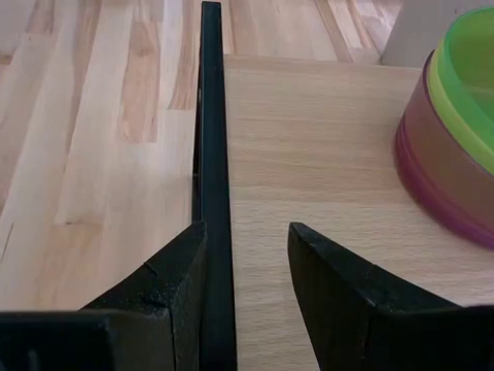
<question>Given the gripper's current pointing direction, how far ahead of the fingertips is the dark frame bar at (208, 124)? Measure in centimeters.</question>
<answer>5 centimeters or so.</answer>
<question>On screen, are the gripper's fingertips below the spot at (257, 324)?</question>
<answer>No.</answer>
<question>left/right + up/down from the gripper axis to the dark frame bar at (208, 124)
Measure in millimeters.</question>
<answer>You'd move 17 millimeters to the left and 30 millimeters up.</answer>
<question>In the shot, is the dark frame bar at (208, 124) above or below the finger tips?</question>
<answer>The dark frame bar at (208, 124) appears above the finger tips in the shot.</answer>
